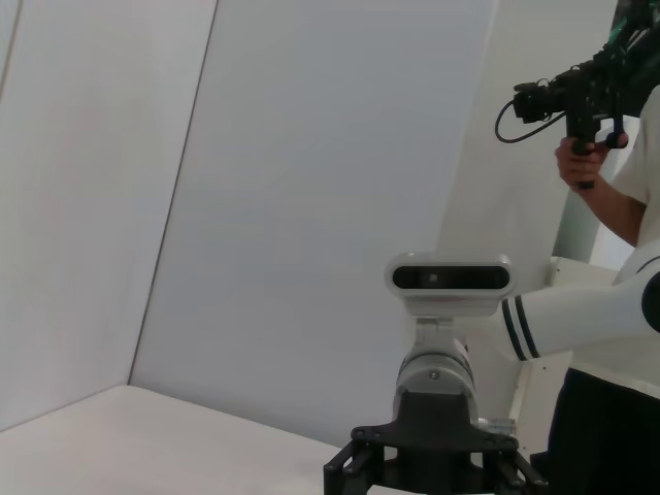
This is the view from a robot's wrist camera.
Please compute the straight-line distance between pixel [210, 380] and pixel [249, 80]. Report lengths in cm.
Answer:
43.5
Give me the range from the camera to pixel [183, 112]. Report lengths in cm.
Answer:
87.4
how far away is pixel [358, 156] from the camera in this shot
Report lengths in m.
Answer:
0.892
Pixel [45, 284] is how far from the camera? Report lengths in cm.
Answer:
67.0
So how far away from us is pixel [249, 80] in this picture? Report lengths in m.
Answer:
0.900
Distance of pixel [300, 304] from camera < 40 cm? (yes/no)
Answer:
no
